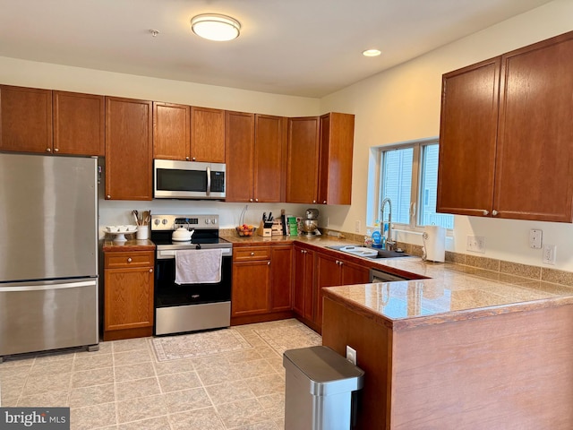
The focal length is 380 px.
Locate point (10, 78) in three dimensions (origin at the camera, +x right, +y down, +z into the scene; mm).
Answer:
(-2588, -1279, 3596)

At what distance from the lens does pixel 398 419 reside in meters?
1.52

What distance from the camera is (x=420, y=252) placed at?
3285mm

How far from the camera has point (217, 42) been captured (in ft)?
10.2

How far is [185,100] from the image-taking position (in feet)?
14.0

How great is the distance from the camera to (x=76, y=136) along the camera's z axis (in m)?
3.54

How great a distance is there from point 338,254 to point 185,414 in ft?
5.76

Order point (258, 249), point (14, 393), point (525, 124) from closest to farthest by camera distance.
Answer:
point (525, 124) < point (14, 393) < point (258, 249)

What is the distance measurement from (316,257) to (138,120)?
221cm

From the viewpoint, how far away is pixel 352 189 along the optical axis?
13.9 ft

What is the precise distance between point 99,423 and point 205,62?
9.83 ft

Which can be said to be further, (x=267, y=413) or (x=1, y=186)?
(x=1, y=186)

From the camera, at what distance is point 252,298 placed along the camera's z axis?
4031 mm

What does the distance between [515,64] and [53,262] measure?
140 inches

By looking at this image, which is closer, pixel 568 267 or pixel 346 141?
pixel 568 267

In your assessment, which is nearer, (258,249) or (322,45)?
(322,45)

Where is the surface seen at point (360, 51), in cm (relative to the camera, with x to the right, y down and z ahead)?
(62, -137, 322)

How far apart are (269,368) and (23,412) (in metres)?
1.63

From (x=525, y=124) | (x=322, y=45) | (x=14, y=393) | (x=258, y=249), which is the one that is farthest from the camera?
(x=258, y=249)

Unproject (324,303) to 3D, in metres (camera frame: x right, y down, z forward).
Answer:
(0.20, 0.46, 2.00)

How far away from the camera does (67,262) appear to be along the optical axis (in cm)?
319

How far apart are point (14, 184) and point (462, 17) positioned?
3490mm

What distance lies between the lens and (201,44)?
10.4 ft
